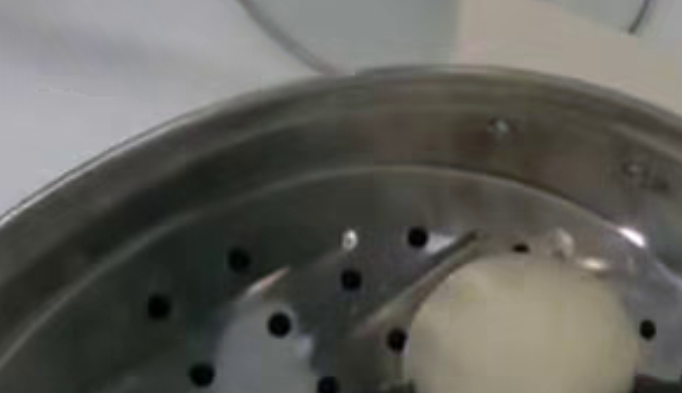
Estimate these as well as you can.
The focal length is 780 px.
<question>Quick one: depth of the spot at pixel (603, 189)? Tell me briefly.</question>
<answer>0.227 meters or so.</answer>
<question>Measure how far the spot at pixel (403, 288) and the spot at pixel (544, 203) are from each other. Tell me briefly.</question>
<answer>They're about 0.055 meters apart.</answer>
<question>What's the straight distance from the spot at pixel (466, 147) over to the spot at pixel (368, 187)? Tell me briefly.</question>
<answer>Close to 0.035 meters.</answer>
